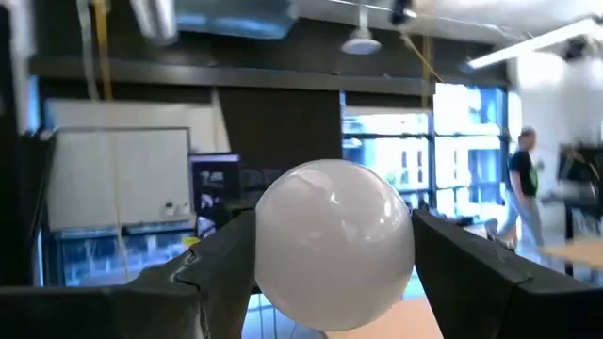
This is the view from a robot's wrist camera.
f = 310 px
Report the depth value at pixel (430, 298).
9.1 cm
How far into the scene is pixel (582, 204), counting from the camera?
324.4 cm
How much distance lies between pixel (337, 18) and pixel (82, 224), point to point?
361.7 cm
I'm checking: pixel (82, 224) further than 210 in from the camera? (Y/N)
N
